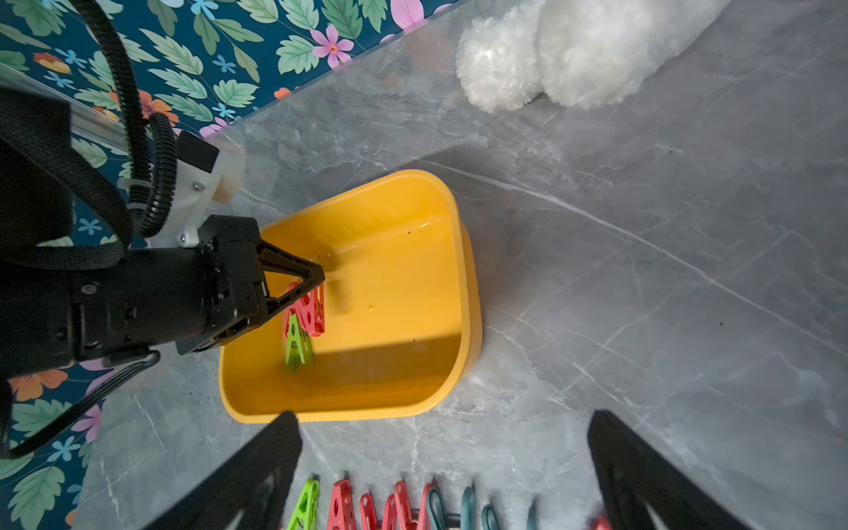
Q1. Turn this photo upside down. Is the gripper then to the left or right of the green clothespin @ (298, 346)?
A1. left

Q2. Suppose the picture is rotated 360 degrees. Which side of the gripper would the green clothespin @ (298, 346) then be on, left or right?
A2. left

